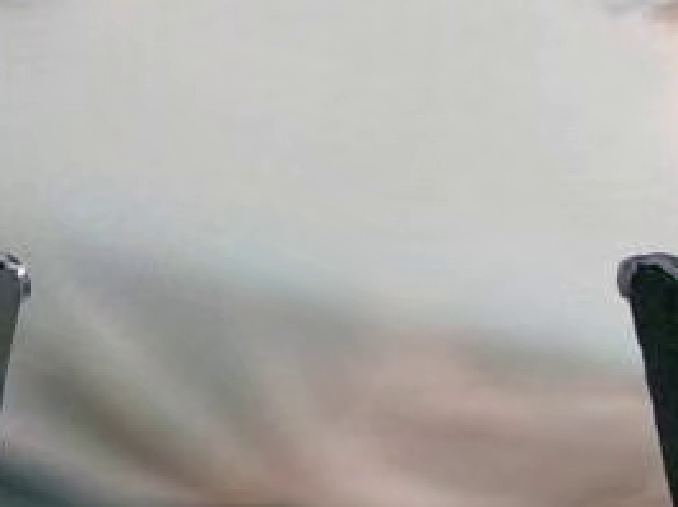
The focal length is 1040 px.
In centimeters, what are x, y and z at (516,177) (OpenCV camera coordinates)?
(4.8, -2.1, 28.9)

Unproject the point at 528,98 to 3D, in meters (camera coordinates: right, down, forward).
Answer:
(0.054, -0.045, 0.300)

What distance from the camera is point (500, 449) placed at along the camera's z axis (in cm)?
31.3

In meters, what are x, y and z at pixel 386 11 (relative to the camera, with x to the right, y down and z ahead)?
(0.013, -0.068, 0.285)

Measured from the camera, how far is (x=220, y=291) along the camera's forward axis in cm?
25.8

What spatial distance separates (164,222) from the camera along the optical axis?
0.251 meters

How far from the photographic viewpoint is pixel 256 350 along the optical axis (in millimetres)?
267

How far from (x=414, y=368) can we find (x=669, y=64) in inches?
5.40

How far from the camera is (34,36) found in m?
0.247

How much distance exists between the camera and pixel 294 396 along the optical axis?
0.278 metres

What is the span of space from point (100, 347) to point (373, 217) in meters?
0.078

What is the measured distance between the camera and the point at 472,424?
29.8 cm

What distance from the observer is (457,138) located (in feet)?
0.933

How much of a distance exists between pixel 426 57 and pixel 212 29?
2.43 inches

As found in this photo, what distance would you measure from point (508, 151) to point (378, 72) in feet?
0.141

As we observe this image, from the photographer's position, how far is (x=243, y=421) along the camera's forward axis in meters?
0.287
